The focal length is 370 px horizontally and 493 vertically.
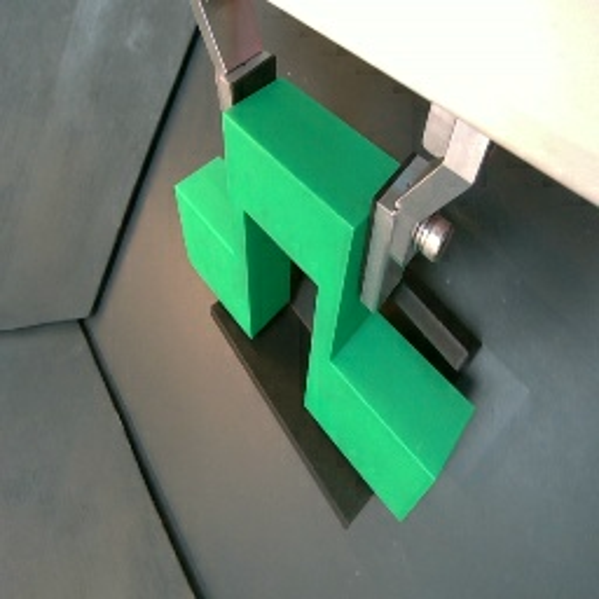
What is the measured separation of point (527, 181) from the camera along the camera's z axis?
0.546 feet

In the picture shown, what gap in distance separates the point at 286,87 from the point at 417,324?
0.089 metres

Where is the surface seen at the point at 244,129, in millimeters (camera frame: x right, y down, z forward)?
(-17, -46, 131)

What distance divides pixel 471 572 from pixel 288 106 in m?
0.181

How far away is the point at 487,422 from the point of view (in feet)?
0.567

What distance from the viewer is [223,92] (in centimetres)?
14.1

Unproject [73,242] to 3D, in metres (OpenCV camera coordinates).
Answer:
(-0.201, -0.039, 0.333)

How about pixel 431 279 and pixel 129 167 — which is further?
pixel 129 167

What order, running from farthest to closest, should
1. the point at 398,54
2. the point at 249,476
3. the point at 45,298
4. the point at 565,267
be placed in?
the point at 45,298 → the point at 249,476 → the point at 565,267 → the point at 398,54

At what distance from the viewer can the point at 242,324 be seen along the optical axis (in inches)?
8.14

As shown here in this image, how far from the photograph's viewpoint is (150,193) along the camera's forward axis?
1.046 feet

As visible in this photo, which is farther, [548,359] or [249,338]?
[249,338]

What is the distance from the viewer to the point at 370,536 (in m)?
0.203

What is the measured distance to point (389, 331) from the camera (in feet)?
0.529

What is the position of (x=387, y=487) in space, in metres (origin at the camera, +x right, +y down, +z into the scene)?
(0.040, 0.061, 0.155)

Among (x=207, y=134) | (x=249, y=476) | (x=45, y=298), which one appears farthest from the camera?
(x=45, y=298)

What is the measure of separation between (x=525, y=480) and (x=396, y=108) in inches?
6.05

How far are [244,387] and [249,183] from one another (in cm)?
13.9

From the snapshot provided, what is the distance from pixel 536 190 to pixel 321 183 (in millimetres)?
112

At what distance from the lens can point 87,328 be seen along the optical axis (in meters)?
0.371

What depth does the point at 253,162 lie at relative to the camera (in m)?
0.134

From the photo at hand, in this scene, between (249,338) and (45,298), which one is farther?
(45,298)

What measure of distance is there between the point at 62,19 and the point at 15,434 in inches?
10.37
